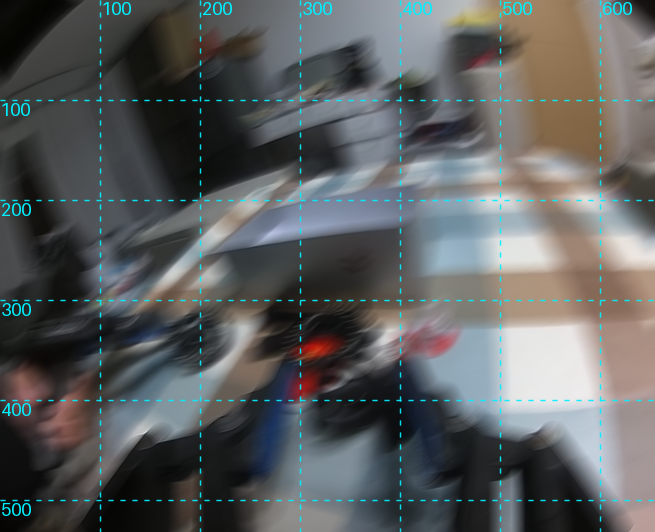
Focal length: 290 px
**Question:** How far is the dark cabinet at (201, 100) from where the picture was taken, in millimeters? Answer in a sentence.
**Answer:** It's roughly 1822 mm from the lens.

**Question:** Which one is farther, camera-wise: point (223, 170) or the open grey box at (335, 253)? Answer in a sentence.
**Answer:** It would be point (223, 170).

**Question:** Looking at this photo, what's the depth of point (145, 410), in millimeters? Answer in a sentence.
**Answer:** Point (145, 410) sits about 189 mm away.

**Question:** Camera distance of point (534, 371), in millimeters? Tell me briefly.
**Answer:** Roughly 120 mm from the viewpoint.

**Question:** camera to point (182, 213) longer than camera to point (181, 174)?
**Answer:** no

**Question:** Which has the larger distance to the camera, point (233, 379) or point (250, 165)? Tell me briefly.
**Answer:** Point (250, 165).

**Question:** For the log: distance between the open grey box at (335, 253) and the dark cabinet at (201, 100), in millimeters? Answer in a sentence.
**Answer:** My estimate is 2315 mm.

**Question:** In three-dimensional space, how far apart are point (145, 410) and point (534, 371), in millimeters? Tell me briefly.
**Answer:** Approximately 293 mm.

